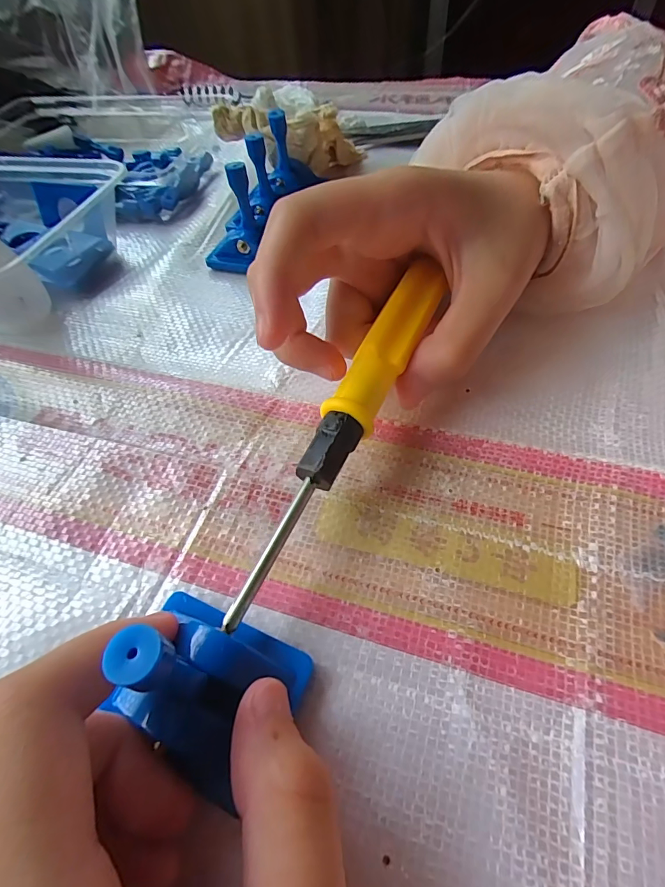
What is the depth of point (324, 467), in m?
0.128
